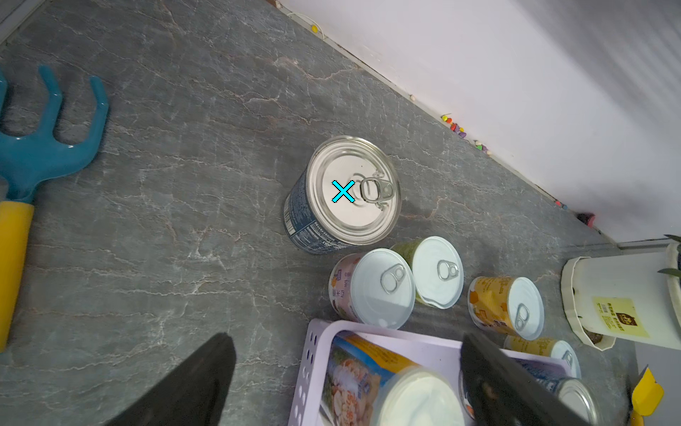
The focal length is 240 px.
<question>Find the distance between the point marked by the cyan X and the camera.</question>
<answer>It's 19.0 cm away.</answer>
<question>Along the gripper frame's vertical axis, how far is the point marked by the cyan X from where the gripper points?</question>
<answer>1.4 cm up in the tool frame.</answer>
